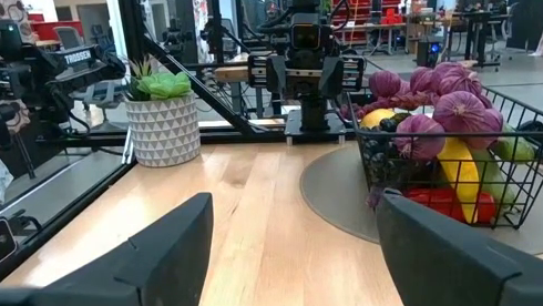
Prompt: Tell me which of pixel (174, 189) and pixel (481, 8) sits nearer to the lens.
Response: pixel (174, 189)

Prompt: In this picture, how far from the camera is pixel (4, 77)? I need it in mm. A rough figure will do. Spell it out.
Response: five hundred seventy-two millimetres

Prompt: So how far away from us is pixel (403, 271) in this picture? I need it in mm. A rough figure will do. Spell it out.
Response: ninety-one millimetres

